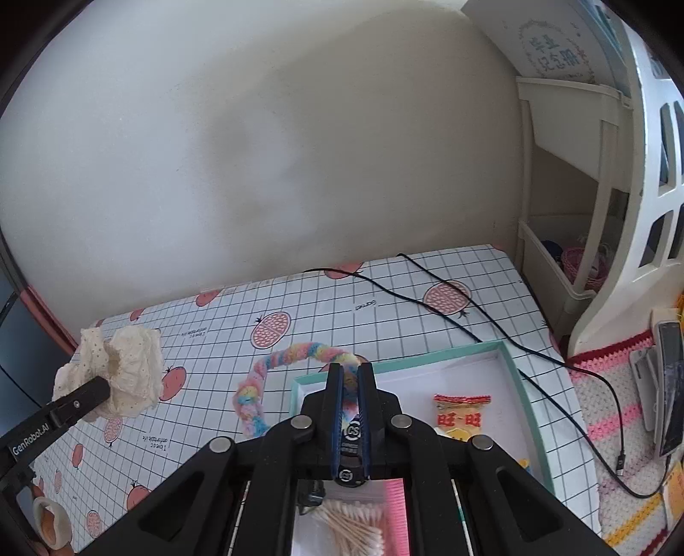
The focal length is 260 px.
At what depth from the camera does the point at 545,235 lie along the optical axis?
40.3cm

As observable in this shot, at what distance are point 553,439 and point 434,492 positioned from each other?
23.9cm

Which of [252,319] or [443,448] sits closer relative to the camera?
[443,448]

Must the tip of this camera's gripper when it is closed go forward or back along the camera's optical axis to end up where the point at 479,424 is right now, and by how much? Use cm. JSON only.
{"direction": "forward", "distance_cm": 6.3}

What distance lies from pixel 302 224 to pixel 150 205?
1.192 ft

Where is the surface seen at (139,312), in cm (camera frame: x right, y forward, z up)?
(-56.6, 55.4, -2.7)

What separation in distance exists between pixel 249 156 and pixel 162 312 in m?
0.408

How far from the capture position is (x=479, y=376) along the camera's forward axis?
24.8 cm

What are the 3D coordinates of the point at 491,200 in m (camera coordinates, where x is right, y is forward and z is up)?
(0.269, 0.409, 0.187)

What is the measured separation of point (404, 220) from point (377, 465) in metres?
0.456

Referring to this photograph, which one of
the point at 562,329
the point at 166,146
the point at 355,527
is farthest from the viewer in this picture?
the point at 166,146

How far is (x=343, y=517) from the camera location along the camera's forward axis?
0.161 m

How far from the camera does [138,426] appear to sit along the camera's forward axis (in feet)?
0.972

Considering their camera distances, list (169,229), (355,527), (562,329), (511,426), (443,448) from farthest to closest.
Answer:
(169,229) → (562,329) → (511,426) → (355,527) → (443,448)

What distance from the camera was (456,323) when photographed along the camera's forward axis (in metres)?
0.303

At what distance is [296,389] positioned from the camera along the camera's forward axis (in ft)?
0.892

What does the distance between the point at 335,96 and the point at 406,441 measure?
1.407 ft

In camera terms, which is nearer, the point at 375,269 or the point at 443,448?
the point at 443,448

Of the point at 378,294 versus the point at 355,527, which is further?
the point at 378,294

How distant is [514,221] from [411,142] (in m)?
0.257

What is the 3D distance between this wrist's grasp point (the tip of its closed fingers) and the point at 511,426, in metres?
0.194

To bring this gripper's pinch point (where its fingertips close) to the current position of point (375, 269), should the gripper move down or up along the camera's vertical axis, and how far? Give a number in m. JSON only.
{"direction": "up", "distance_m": 0.088}

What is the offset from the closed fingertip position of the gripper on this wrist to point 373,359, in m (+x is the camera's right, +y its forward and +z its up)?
(0.030, 0.175, -0.032)

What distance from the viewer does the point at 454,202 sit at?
1.393ft

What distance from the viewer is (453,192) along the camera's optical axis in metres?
0.411

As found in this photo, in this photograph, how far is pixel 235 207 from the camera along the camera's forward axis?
1.493 ft

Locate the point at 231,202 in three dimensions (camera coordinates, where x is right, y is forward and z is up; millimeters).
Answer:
(-223, 447, 191)
